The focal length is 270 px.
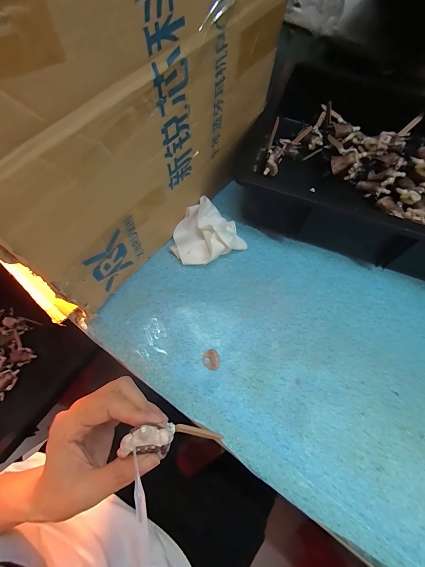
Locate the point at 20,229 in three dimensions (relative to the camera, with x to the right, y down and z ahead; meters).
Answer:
(-0.132, -0.037, 0.186)

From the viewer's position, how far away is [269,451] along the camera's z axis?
0.302 meters

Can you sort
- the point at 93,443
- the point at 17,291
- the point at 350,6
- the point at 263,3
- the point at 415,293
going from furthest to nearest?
the point at 350,6 → the point at 17,291 → the point at 415,293 → the point at 263,3 → the point at 93,443

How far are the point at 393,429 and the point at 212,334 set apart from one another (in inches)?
9.27

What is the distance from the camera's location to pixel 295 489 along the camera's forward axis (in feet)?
0.948

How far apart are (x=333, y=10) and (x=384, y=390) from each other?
778 mm

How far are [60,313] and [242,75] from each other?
1.154ft

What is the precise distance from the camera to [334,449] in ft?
0.999

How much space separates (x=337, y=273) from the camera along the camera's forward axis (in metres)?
0.387

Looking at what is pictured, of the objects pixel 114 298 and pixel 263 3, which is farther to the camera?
pixel 114 298

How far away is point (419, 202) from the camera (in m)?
0.409

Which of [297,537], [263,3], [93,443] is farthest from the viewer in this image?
[297,537]

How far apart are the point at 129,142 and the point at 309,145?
0.364m

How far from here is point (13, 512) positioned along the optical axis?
0.213m

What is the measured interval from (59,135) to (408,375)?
1.433 ft

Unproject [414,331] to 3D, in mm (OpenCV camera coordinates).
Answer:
(266, 64, 356)

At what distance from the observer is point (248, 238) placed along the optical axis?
412 millimetres

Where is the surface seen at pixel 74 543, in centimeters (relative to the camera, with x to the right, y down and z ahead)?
(-15.7, 29.4, 30.6)

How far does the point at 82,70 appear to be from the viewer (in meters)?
0.164

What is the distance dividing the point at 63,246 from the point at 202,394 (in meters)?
0.219

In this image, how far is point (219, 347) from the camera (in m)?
0.343

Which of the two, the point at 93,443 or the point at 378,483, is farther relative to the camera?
the point at 378,483

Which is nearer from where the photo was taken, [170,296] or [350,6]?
[170,296]
